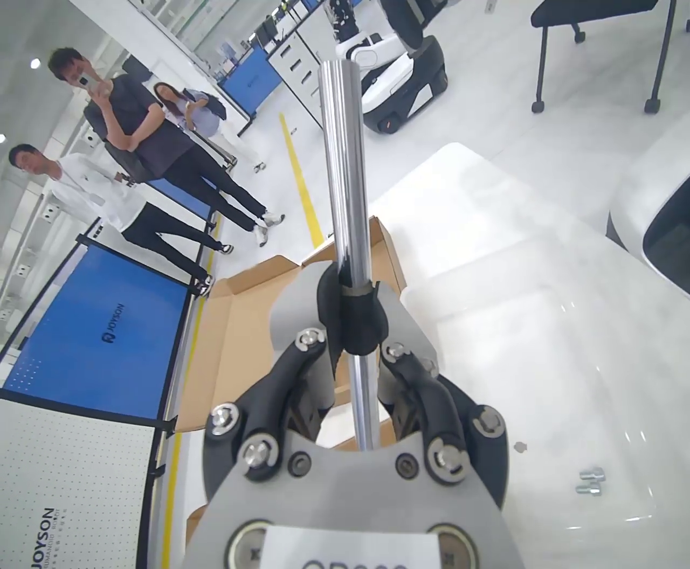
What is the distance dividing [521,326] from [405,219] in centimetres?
31.0

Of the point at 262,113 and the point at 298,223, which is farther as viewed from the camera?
the point at 262,113

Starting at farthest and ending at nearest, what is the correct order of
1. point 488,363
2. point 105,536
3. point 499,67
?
1. point 499,67
2. point 105,536
3. point 488,363

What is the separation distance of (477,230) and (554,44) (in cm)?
193.9

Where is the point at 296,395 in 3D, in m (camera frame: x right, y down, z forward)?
(-0.015, 0.035, 0.082)

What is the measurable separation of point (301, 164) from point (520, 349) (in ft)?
9.270

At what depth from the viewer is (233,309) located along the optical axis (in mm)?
612

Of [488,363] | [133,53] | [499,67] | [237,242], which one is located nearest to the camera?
[488,363]

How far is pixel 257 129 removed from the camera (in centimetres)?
442.7

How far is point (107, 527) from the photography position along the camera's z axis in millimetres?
1165

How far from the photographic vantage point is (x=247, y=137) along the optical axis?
15.075ft

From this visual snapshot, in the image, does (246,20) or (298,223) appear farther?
(246,20)

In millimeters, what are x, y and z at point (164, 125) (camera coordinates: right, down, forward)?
(-1116, -994, 1518)

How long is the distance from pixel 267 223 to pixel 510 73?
2.085m

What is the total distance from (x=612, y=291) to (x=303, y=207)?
7.160ft

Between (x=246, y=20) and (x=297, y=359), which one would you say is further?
(x=246, y=20)

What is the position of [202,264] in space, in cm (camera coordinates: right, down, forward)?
(-173.4, -26.8, 310.1)

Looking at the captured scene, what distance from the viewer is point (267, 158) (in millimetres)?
3436

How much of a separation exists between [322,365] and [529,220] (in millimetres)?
435

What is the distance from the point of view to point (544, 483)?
0.829 ft

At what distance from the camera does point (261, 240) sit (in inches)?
91.06

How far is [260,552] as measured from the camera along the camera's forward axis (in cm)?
4.9

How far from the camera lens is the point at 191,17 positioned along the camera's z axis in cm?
360.0
